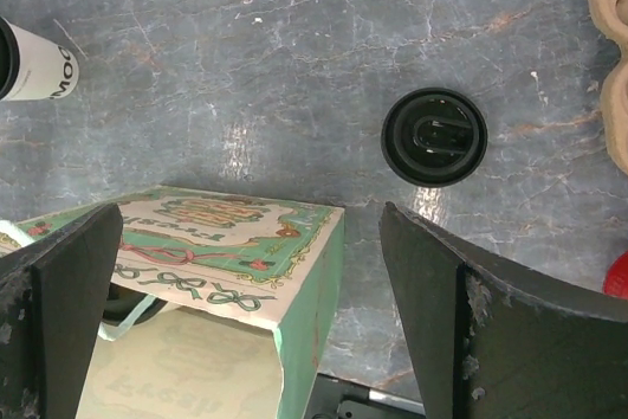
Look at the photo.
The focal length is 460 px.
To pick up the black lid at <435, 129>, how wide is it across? Approx. 8.7 cm
